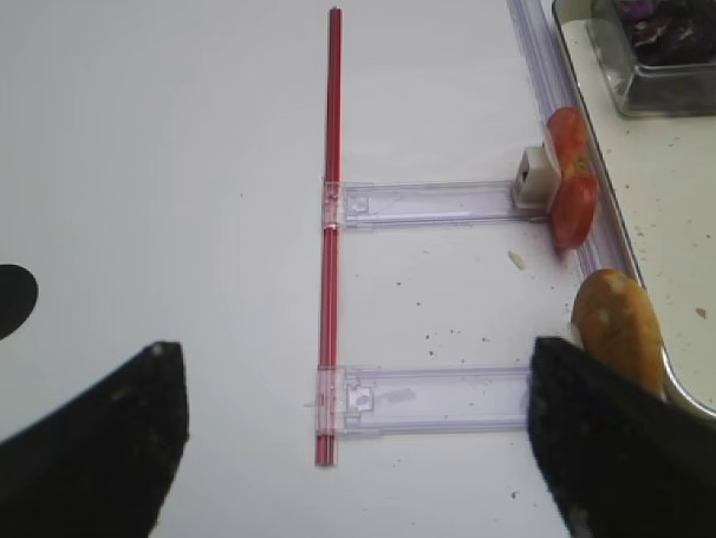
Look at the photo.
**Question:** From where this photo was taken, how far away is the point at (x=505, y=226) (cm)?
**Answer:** Close to 39.3 cm.

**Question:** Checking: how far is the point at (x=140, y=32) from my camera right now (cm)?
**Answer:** Its depth is about 52.0 cm.

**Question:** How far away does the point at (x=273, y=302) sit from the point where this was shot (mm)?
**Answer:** Maybe 372 mm.

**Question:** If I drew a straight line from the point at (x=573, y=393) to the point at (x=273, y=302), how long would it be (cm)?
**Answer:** Looks like 29.1 cm.

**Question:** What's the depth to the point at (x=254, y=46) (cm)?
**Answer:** About 50.2 cm from the camera.

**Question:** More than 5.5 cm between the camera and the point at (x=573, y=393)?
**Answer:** yes

